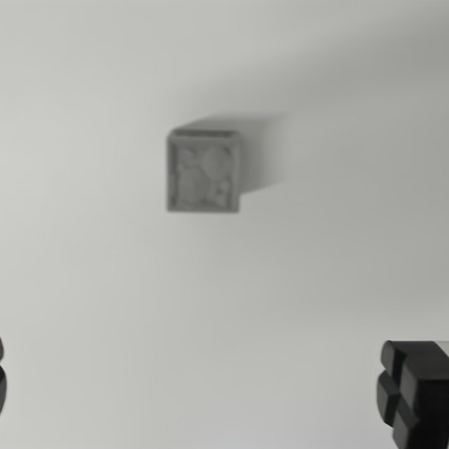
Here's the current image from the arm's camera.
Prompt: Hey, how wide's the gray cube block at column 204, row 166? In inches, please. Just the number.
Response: 2.0

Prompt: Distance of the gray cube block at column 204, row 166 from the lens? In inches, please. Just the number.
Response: 13.2

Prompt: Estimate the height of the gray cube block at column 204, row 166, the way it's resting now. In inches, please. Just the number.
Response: 2.0

